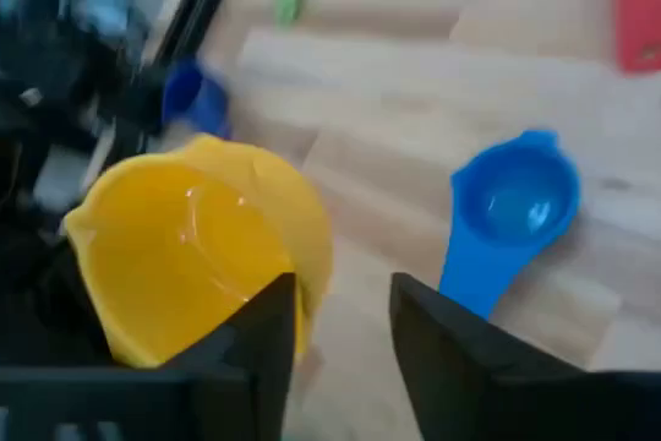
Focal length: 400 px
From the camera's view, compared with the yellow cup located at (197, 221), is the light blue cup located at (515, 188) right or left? right
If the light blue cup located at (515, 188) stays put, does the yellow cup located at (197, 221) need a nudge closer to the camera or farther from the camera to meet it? farther
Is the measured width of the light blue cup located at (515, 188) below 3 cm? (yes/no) No.
